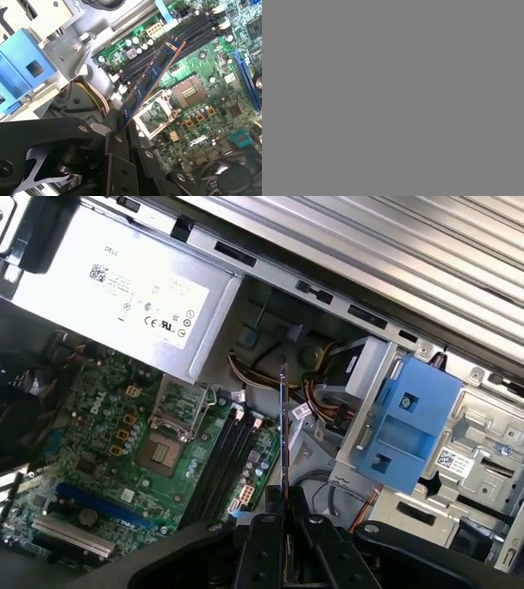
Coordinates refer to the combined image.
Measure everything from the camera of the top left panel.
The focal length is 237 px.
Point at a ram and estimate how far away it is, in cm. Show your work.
Pixel: (153, 78)
Edges: (122, 116), (178, 38)
Span in the image = √((178 − 122)² + (116 − 38)²) = 96 px
True span ≈ 5.6 cm
Distance = focal length × true span ÷ span in the image = 237 × 5.6 ÷ 96 = 13.8 cm
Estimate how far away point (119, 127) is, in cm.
14.1
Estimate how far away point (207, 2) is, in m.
0.291
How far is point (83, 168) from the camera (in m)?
0.109
